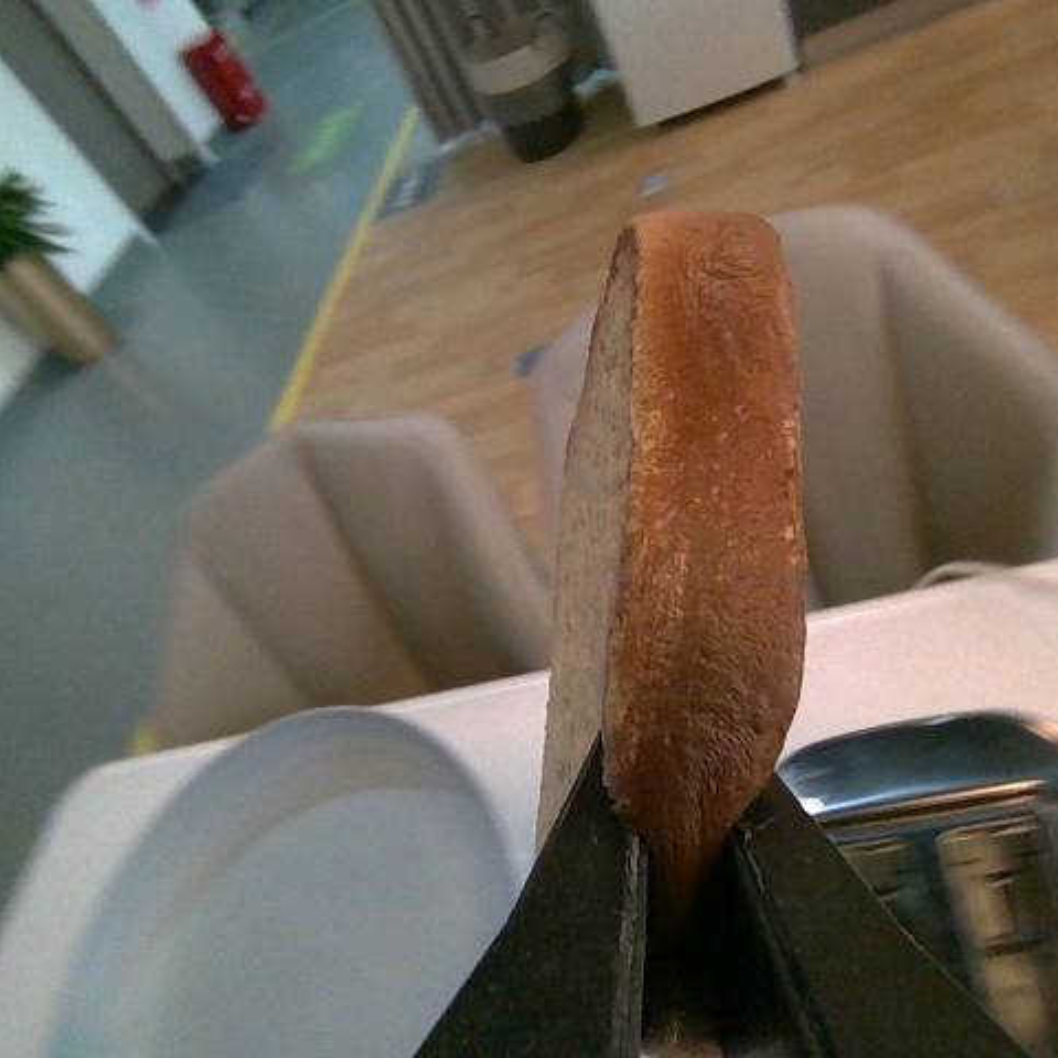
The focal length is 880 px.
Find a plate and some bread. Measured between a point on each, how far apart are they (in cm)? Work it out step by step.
Plate: pixel (316, 893), depth ≈ 32.6 cm
Bread: pixel (682, 556), depth ≈ 8.1 cm
Offset across the image ≈ 17.3 cm
Depth offset = 32.6 - 8.1 = 24.5 cm
Total distance = sqrt(offset across the image^2 + depth offset^2) = sqrt(17.3^2 + 24.5^2) = 30.0 cm
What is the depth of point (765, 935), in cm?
6.7
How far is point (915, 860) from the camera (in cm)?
36.7
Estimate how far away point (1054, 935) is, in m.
0.337
